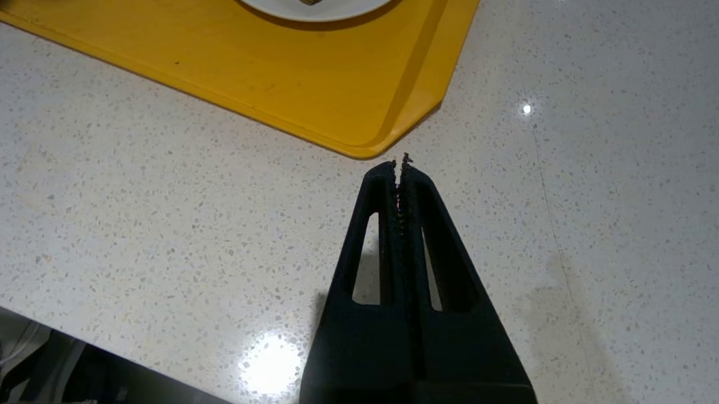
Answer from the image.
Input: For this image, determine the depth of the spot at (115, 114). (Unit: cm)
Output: 34.2
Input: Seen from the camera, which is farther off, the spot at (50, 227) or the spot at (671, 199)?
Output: spot at (671, 199)
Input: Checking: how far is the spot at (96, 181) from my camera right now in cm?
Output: 32.6
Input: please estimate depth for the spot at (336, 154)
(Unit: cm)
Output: 34.8
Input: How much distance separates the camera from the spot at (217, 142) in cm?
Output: 34.3
